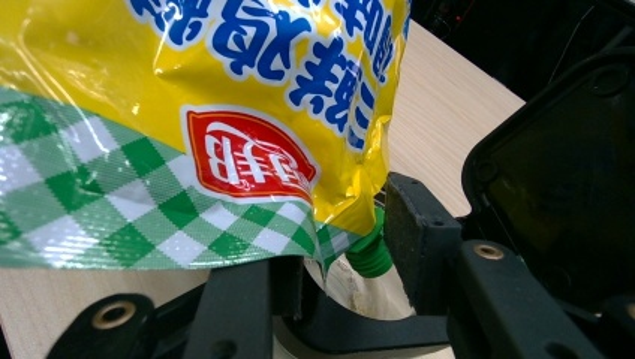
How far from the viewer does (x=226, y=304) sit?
55 mm

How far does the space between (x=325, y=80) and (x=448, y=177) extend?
0.837ft

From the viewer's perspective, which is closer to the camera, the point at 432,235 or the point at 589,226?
the point at 432,235

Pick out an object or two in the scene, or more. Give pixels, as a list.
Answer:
- yellow pouch [226,90]

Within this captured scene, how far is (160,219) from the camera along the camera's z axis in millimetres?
61

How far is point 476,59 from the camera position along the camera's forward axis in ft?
5.434

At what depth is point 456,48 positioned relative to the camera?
177.5cm

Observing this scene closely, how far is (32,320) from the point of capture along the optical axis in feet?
0.459

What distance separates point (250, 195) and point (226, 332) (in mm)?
30

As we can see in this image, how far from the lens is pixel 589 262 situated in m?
0.101

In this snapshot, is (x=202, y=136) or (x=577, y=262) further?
(x=577, y=262)

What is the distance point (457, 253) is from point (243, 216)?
0.157 ft

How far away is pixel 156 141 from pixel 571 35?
1934mm

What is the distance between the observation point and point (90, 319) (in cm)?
5.4

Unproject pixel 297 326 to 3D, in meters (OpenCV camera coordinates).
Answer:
(-0.005, 0.034, 0.076)

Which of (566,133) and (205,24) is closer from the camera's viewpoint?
(205,24)

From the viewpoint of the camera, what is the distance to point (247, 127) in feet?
0.248

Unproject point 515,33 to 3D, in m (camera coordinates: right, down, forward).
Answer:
(0.922, -0.676, 1.498)
